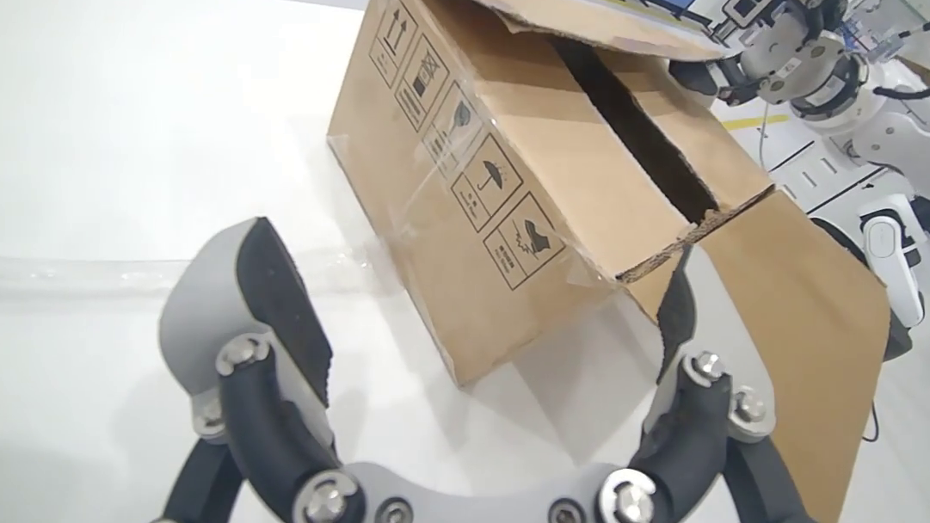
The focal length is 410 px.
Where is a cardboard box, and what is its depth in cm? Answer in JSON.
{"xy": [515, 136], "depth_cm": 20.7}
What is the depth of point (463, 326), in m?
0.266
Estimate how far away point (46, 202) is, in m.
0.226
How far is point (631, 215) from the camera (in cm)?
21.5
